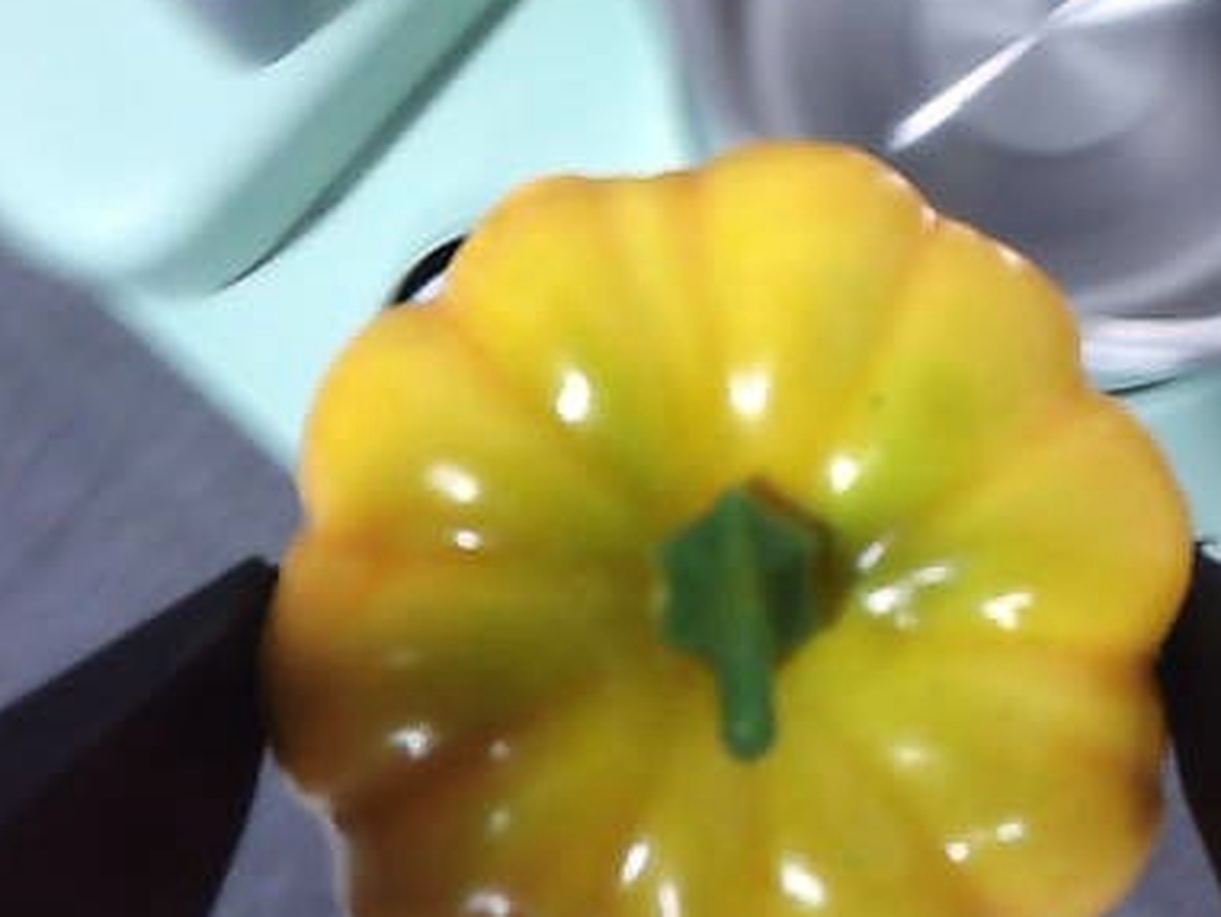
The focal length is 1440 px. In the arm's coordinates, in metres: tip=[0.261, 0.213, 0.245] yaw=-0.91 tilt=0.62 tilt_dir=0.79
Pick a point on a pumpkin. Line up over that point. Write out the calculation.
Pumpkin: pixel (735, 578)
Where the gripper would land: (725, 602)
Gap right in the image ≈ 0.003 m
Gap up in the image ≈ 0.001 m
Image right, in the arm's axes = (cos(yaw), sin(yaw)) = (cos(-0.91), sin(-0.91)) = (0.614, -0.790)
Image up, in the arm's axes = (-sin(yaw), cos(yaw)) = (0.790, 0.614)
Move = gap right × image right + gap up × image up = 0.003 × (0.614, -0.790) + 0.001 × (0.790, 0.614) = (0.003, -0.002) m
New position = tip + move = (0.261, 0.213) + (0.003, -0.002) = (0.264, 0.211) m
Distance to move = √(0.003² + (-0.002)²) = 0.004 m
Already lined up (within 0.02 m)? 0.004 < 0.02, so yes
